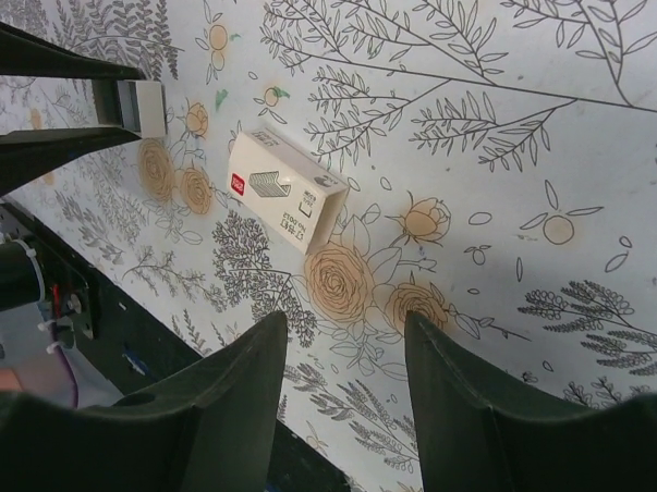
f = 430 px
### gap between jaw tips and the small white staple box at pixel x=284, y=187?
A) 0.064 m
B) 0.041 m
A

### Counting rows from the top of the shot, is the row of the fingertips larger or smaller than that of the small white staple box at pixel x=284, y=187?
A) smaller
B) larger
B

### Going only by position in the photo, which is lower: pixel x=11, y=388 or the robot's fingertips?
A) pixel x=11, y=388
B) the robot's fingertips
A

